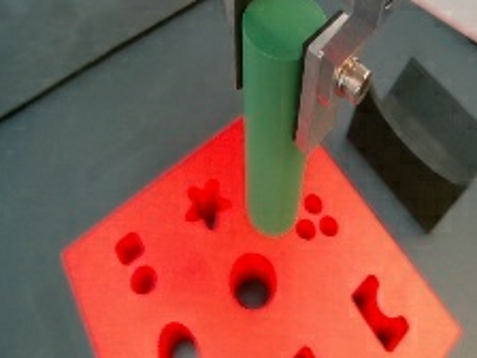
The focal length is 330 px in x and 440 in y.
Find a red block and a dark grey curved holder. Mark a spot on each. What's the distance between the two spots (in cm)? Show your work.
Red block: pixel (346, 335), depth ~ 25.1 cm
Dark grey curved holder: pixel (405, 139), depth ~ 32.0 cm
Offset across the image ~ 13.8 cm
Depth offset = 32.0 - 25.1 = 6.9 cm
Straight-line distance = sqrt(offset across the image**2 + depth offset**2) = sqrt(13.8**2 + 6.9**2) = 15.4 cm
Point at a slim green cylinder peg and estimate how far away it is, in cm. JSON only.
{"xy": [277, 24], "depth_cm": 12.6}
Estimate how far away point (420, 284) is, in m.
0.27
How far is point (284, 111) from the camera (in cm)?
13.4
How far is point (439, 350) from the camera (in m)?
0.25
